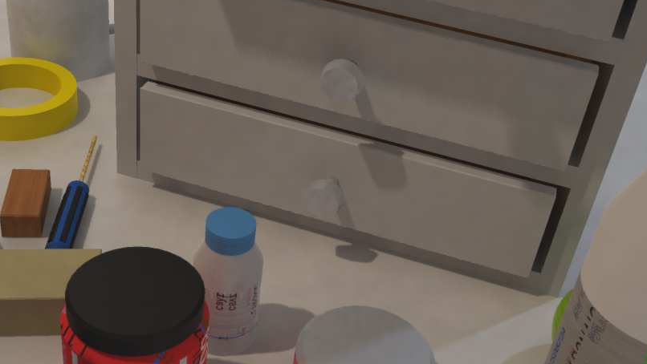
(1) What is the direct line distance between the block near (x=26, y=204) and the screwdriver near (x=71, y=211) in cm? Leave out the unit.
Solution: 3.2
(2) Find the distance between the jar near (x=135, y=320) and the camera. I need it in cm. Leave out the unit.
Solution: 42.8
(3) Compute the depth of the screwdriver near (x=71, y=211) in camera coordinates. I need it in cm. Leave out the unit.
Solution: 61.7
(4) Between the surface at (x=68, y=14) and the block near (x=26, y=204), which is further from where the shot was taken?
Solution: surface at (x=68, y=14)
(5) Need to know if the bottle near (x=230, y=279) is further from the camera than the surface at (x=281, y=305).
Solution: no
